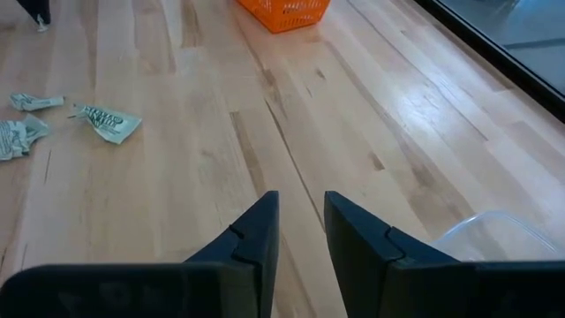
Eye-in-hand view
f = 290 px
Seen from the camera, the spot at column 476, row 127 lies at a depth of 338 millimeters.
The distance between the lens and the spot at column 431, row 117 is 341 millimeters.
The spot at column 438, row 116 is farther from the camera than the spot at column 392, row 159 by 50 millimeters.
Measured from the camera, the spot at column 515, row 223 is 263 millimeters away.
